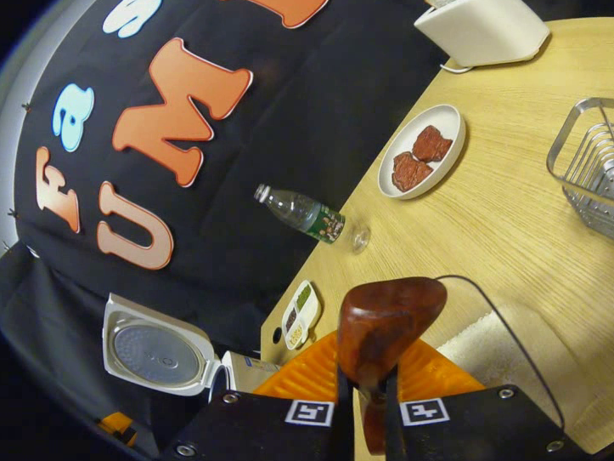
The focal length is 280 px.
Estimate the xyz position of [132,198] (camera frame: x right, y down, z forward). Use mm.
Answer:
(-554, -92, 720)

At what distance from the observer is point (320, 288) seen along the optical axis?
2.056ft

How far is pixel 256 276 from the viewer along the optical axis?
916 millimetres

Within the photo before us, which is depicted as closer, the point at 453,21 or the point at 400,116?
the point at 453,21

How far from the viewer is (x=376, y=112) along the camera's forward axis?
25.01 inches

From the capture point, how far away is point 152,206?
73.9 cm

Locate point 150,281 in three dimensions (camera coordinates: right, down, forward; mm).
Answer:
(-629, 238, 934)

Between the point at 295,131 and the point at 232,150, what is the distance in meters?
0.176

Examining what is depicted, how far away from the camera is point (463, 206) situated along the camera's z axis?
0.320 metres

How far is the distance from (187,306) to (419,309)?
3.683ft

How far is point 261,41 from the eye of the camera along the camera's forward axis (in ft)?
1.704

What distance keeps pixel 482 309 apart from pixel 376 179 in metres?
0.455

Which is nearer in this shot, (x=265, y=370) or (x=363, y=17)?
(x=265, y=370)

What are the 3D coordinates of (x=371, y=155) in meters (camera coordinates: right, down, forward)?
(0.172, -0.232, 0.700)

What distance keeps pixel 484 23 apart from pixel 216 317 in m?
1.285

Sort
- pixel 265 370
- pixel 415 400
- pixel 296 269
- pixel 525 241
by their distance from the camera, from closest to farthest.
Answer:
pixel 415 400
pixel 525 241
pixel 265 370
pixel 296 269

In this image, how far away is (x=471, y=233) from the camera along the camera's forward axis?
0.287 meters

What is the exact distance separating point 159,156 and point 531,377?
87.2 cm

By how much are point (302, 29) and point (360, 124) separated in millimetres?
337

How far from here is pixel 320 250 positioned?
73.9cm

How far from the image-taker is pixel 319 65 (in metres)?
0.563

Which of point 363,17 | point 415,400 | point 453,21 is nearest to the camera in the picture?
point 415,400

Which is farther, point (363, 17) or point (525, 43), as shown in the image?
point (363, 17)
